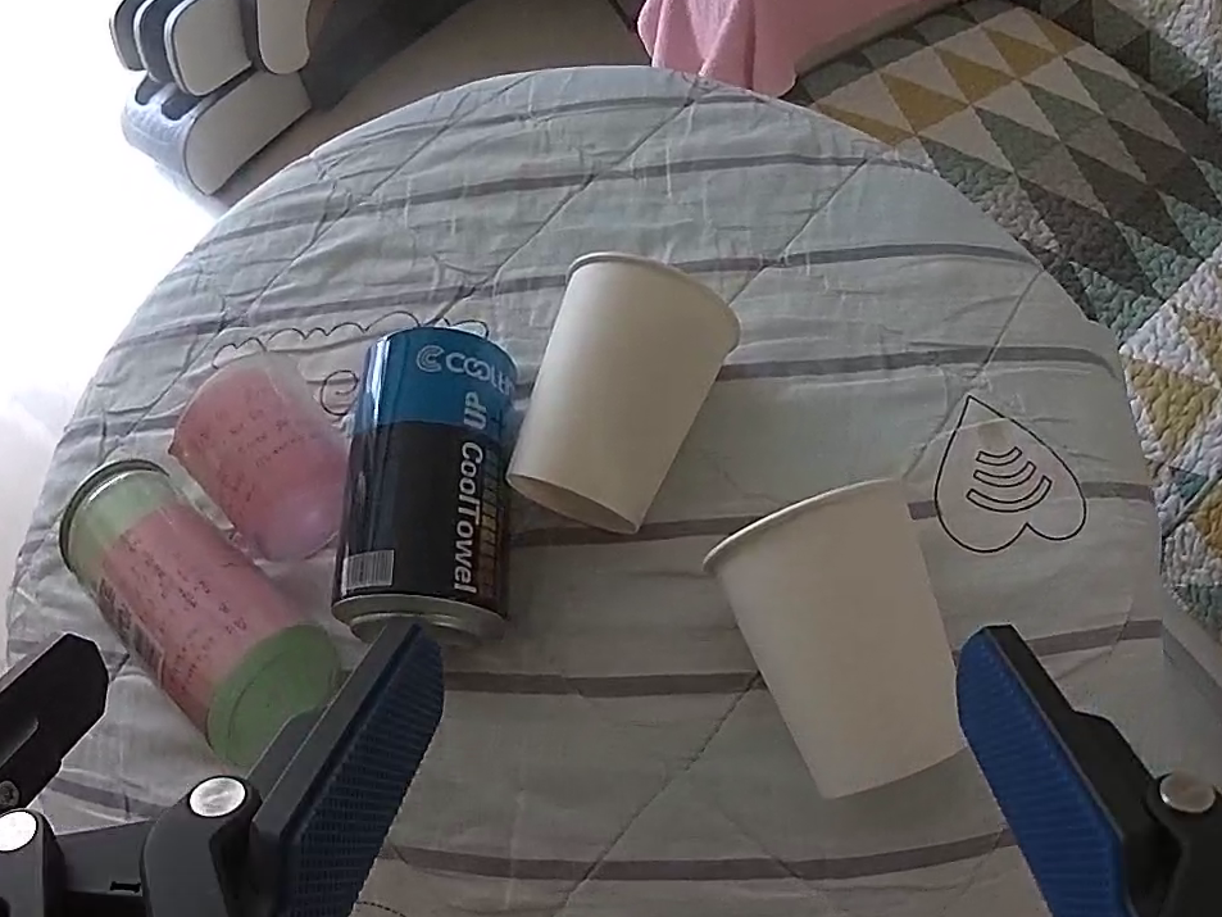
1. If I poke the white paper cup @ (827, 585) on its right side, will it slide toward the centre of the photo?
Yes
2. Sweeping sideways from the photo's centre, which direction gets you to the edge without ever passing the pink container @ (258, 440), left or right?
Right
